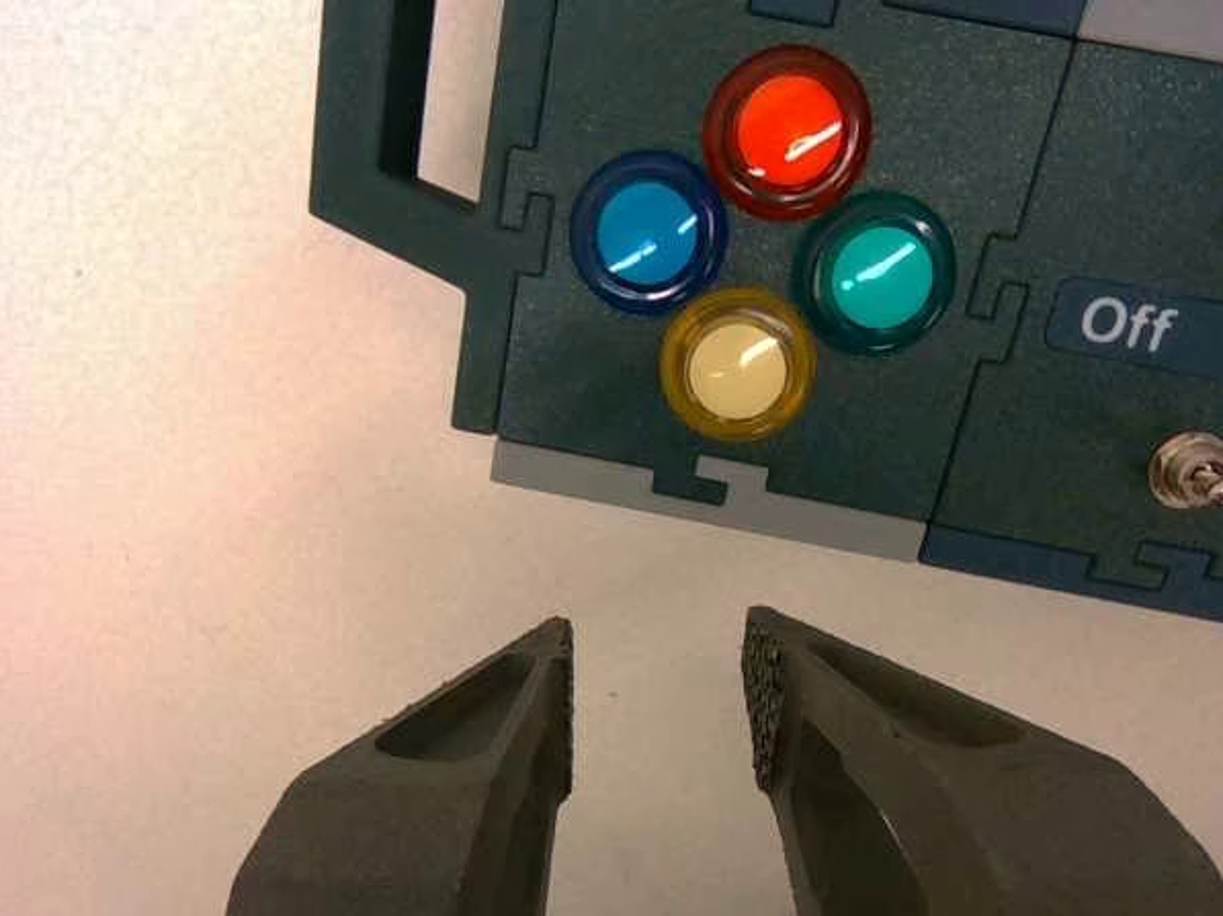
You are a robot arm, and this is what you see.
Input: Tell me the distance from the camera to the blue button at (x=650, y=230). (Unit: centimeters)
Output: 17.4
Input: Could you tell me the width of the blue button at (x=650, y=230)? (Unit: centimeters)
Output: 3.1
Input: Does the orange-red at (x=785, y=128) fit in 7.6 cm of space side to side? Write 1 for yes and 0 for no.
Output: 1
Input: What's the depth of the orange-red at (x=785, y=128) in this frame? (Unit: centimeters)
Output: 16.7
